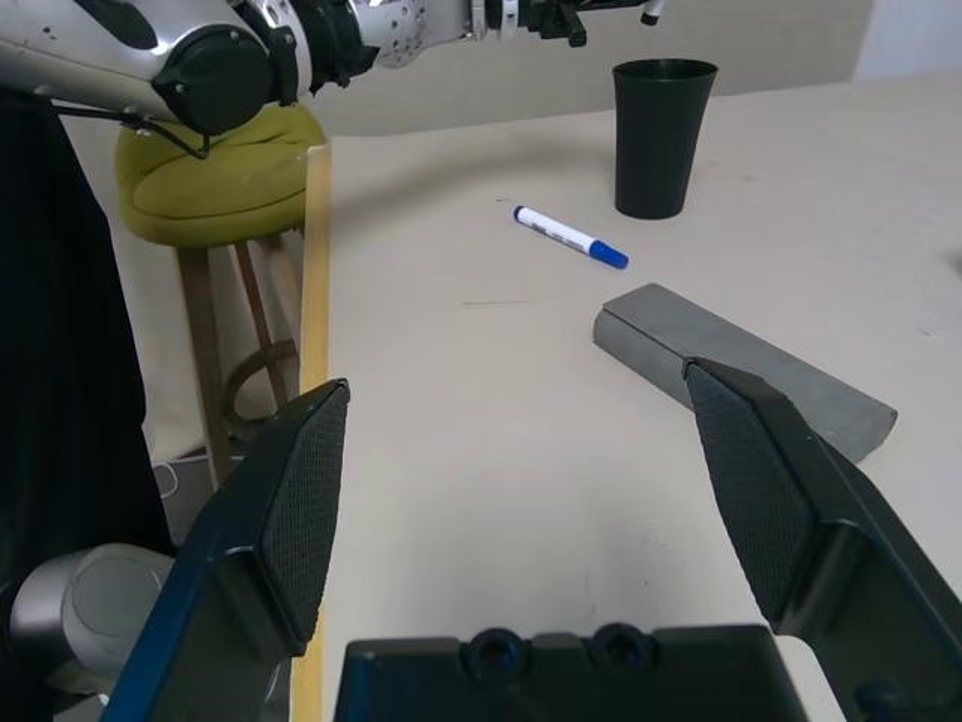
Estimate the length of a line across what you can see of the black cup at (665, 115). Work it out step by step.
Physical size ≈ 13.2 cm
Opposite edges: (665, 59), (665, 217)
Size in the image = 217 − 59 = 158 px
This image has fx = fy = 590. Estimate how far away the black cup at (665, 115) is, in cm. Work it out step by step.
Distance = focal length × physical size ÷ size in the image = 590 × 13.2 ÷ 158 = 49.3 cm
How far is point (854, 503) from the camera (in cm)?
8.0
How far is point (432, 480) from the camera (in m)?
0.30
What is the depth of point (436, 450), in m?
0.32
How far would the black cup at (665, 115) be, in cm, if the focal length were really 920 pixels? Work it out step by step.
Distance = focal length × physical size ÷ size in the image = 920 × 13.2 ÷ 158 = 76.9 cm
